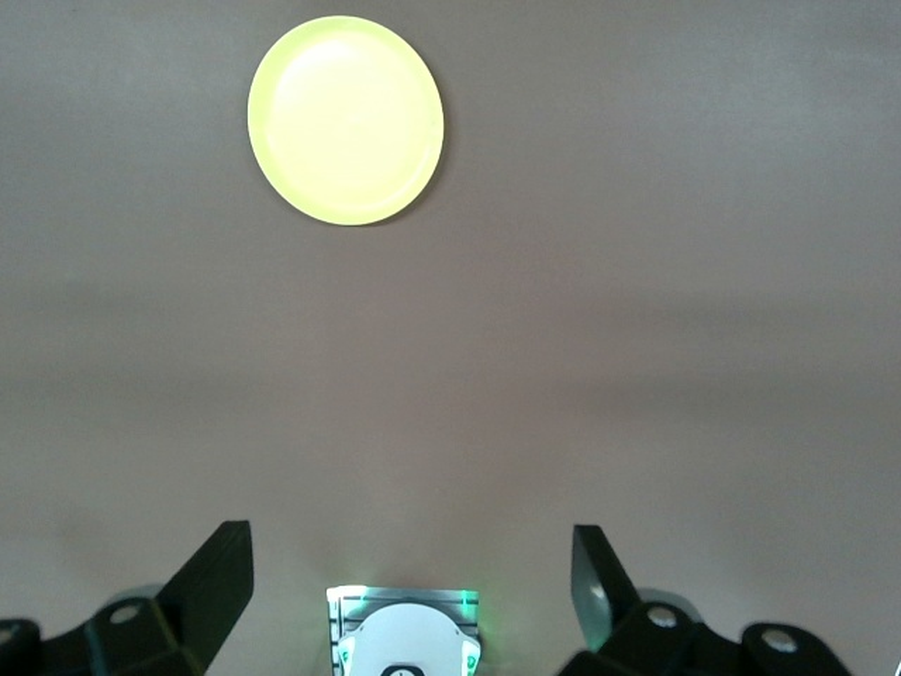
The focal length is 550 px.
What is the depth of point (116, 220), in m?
0.560
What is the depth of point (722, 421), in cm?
62.0
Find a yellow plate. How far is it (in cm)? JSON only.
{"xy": [345, 119], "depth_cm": 52.5}
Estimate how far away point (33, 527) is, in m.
0.677
